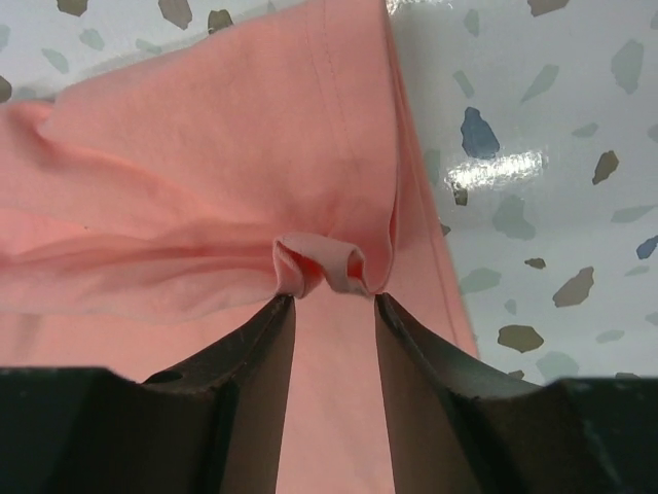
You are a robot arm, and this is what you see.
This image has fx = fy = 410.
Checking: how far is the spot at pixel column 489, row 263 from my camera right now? 17.9 cm
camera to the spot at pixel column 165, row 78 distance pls 14.6 cm
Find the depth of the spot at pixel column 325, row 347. 21.4 cm
